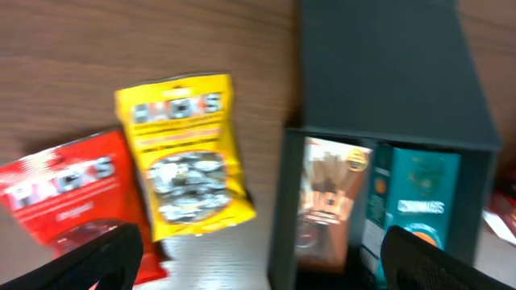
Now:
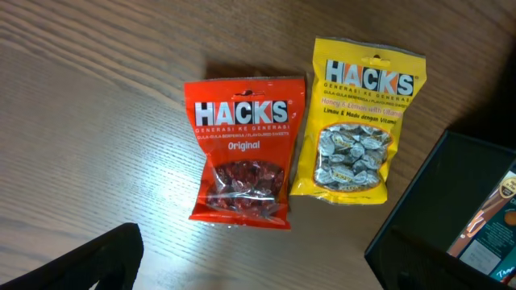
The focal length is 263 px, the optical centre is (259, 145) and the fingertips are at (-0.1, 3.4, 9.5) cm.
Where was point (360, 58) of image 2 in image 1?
[162, 94]
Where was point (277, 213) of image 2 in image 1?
[142, 266]
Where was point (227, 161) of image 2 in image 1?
[61, 233]
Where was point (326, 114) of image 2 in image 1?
[144, 155]
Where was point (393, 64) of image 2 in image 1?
[194, 88]
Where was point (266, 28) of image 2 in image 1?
[68, 97]
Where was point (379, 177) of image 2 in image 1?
[232, 194]
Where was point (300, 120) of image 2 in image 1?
[130, 167]
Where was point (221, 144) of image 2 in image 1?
[48, 219]
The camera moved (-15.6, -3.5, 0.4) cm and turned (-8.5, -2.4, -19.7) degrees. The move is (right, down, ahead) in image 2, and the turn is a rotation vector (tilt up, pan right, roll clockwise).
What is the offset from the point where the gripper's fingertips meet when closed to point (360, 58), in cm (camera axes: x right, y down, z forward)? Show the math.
Match in image 1: (162, 94)
Lens distortion: small
With the camera's turn undone = (162, 94) rotated by (8.5, 2.4, 19.7) degrees = (200, 24)
Disparity in x = 200 - 360 = -160 px
Pixels from centre = 200 - 259 = -59 px
Depth = (focal length * move right - pixels from centre * move ahead) / disparity = (263 * (-15.6) - (-59) * 0.4) / (-160) = (-4102.8 - (-23.6)) / (-160) = -4079.2 / (-160) = 25.5 cm
Right of the camera = (x - centre x) * depth / focal length = (360 - 259) * 25.5 / 263 = 9.8 cm
Down from the camera = (y - centre y) * depth / focal length = (58 - 145) * 25.5 / 263 = -8.4 cm
Offset = (right, down, depth) - fingertips = (9.8, -8.4, 25.5) - (-0.1, 3.4, 9.5) = (9.9, -11.8, 16.0) cm
Is that point where the fingertips would close? no
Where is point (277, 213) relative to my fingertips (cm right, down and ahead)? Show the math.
Match in image 1: (142, 266)
Lens distortion: small
With the camera's turn undone = (142, 266) rotated by (8.5, 2.4, 19.7) degrees = (134, 179)
Disparity in x = 134 - 277 = -143 px
Pixels from centre = 134 - 259 = -125 px
Depth = (focal length * move right - pixels from centre * move ahead) / disparity = (263 * (-15.6) - (-125) * 0.4) / (-143) = (-4102.8 - (-50)) / (-143) = -4052.8 / (-143) = 28.3 cm
Right of the camera = (x - centre x) * depth / focal length = (277 - 259) * 28.3 / 263 = 1.9 cm
Down from the camera = (y - centre y) * depth / focal length = (213 - 145) * 28.3 / 263 = 7.3 cm
Offset = (right, down, depth) - fingertips = (1.9, 7.3, 28.3) - (-0.1, 3.4, 9.5) = (2.0, 3.9, 18.8) cm
Is that point where the fingertips would close? no
